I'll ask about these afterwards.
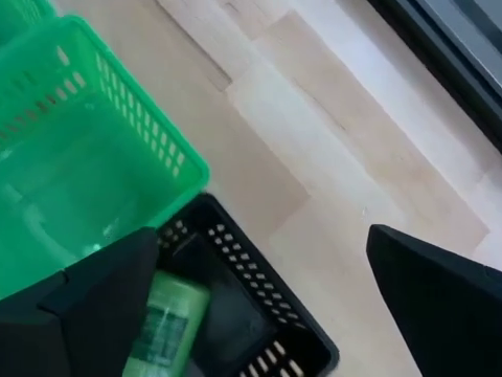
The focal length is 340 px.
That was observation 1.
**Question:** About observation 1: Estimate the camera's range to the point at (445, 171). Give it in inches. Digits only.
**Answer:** 10.3

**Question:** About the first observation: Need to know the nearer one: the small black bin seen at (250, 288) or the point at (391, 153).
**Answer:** small black bin seen at (250, 288)

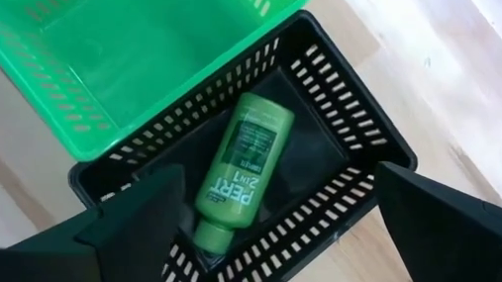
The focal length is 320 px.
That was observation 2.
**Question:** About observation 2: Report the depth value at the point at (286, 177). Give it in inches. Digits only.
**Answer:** 8.9

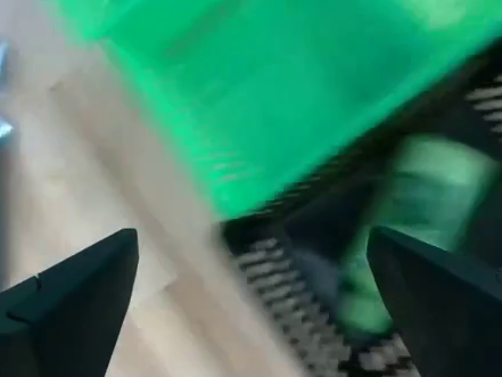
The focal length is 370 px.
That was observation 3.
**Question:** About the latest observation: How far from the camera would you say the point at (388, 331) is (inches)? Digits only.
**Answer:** 7.7

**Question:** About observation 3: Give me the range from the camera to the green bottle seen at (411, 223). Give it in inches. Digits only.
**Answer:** 7.1

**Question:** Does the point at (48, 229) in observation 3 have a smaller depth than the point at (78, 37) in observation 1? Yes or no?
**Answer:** No.

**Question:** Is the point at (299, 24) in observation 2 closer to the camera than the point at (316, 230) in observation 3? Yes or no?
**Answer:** Yes.

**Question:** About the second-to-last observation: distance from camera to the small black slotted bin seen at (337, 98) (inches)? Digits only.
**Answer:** 7.9

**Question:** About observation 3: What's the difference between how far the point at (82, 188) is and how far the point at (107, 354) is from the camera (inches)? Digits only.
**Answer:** 6.1

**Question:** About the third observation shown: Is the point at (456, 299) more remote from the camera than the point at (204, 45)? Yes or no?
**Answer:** No.

